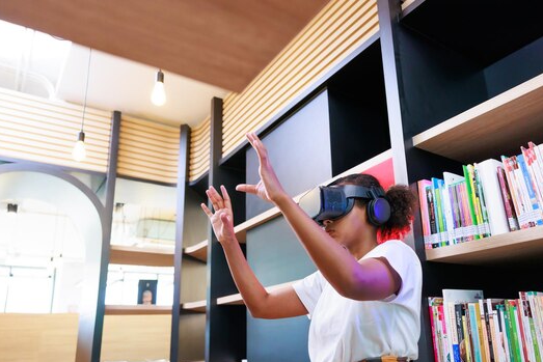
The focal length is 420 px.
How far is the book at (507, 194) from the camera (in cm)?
143.5
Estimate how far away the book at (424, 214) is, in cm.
165.3
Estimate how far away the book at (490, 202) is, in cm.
146.6
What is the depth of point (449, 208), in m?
1.58
